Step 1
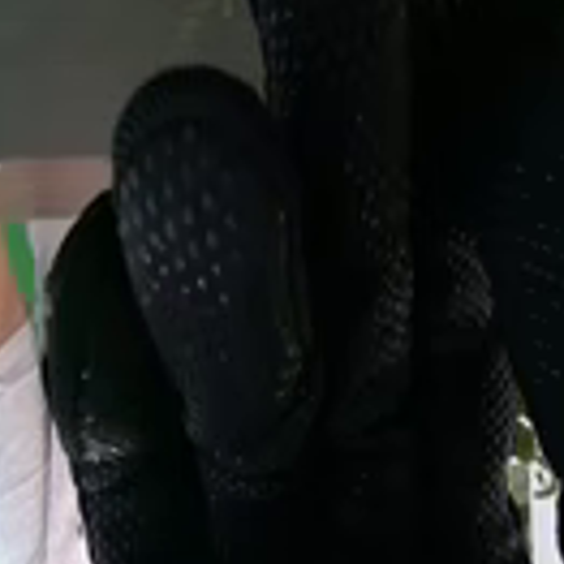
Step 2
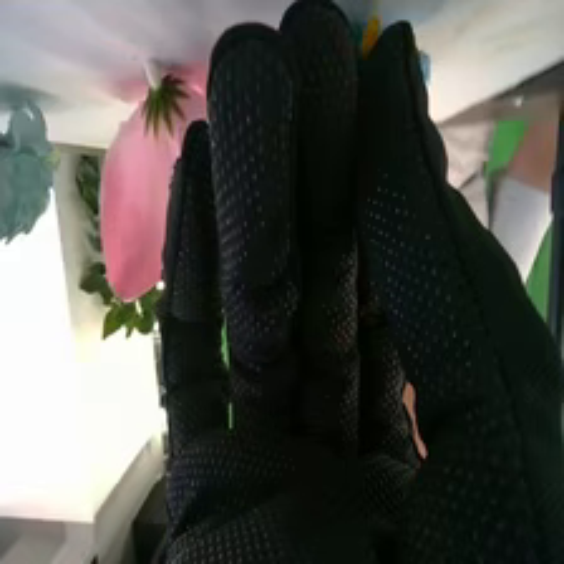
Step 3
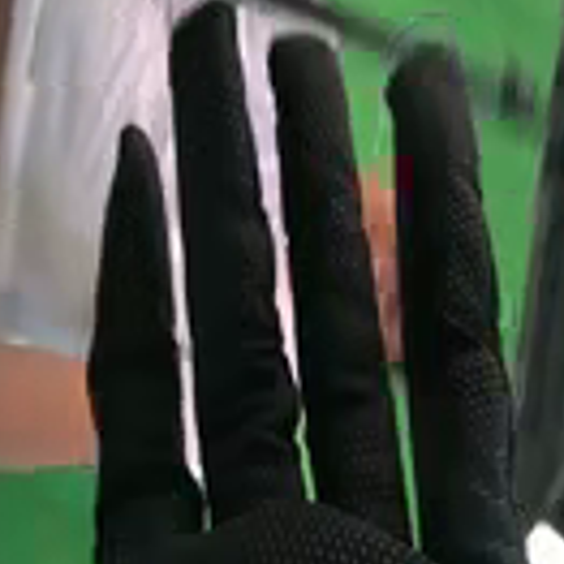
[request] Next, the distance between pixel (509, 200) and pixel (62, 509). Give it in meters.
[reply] About 1.407 meters.
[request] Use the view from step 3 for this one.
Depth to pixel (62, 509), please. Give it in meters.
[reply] About 1.358 meters.
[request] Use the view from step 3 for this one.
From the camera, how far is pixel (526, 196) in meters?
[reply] About 1.485 meters.
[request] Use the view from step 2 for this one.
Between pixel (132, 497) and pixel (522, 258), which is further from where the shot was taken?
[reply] Pixel (132, 497).
